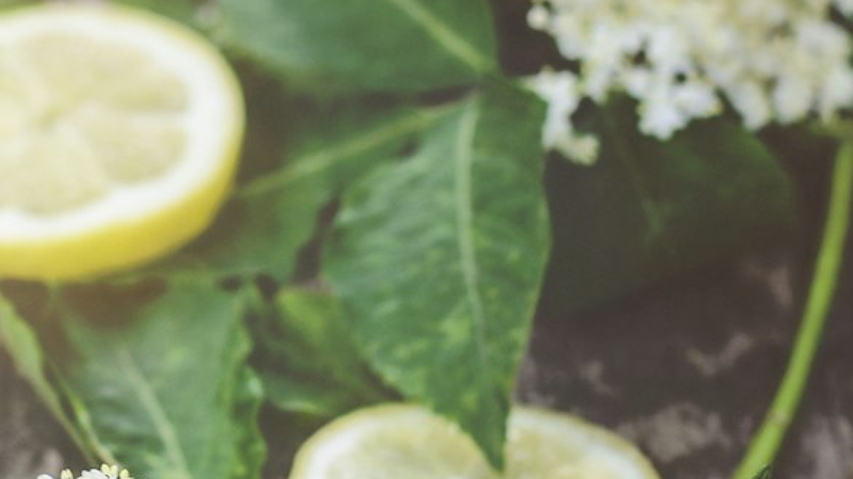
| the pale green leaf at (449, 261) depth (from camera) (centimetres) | 37.2 |
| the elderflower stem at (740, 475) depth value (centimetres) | 38.9 |
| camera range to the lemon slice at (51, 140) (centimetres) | 39.9 |
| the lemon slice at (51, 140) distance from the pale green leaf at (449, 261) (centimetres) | 6.9 |
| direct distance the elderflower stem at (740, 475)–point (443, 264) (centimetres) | 5.9 |
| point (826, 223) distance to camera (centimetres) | 41.7 |
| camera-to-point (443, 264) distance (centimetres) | 37.2 |
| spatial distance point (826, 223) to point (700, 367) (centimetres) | 3.6 |
